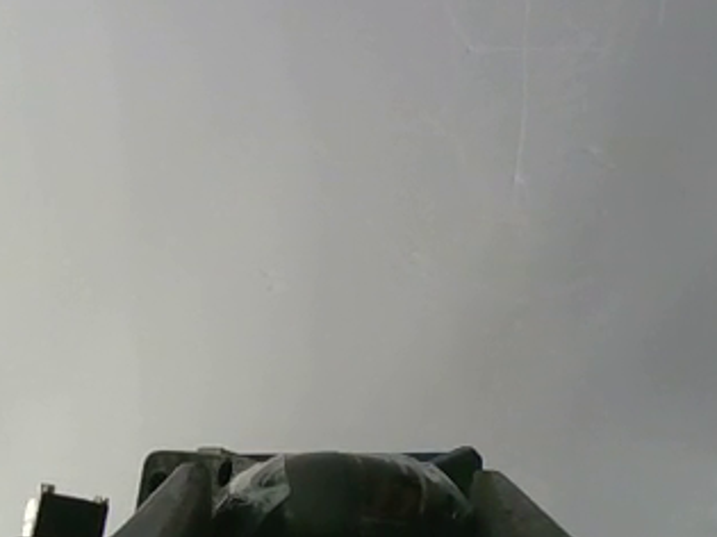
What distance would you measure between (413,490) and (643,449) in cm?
67.9

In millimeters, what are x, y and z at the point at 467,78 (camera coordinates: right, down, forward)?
(83, -142, 694)

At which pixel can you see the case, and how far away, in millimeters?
(344,504), 126 millimeters

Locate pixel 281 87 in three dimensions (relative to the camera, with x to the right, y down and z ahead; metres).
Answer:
(-0.059, -0.136, 0.695)

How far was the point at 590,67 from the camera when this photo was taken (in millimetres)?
691

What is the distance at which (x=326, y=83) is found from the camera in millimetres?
695

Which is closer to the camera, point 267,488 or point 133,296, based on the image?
point 267,488

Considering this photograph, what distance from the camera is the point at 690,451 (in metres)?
0.756

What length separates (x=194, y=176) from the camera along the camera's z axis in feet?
2.328

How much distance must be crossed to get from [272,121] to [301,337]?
6.87 inches

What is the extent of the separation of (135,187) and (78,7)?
5.38 inches

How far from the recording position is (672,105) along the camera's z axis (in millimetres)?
695

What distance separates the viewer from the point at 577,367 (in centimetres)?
74.1

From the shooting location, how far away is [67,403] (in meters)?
0.750

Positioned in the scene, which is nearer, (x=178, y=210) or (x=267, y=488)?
(x=267, y=488)

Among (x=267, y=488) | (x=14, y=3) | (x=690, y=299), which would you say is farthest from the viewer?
(x=690, y=299)

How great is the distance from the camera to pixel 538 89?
695 mm

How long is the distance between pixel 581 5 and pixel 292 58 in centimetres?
21.8
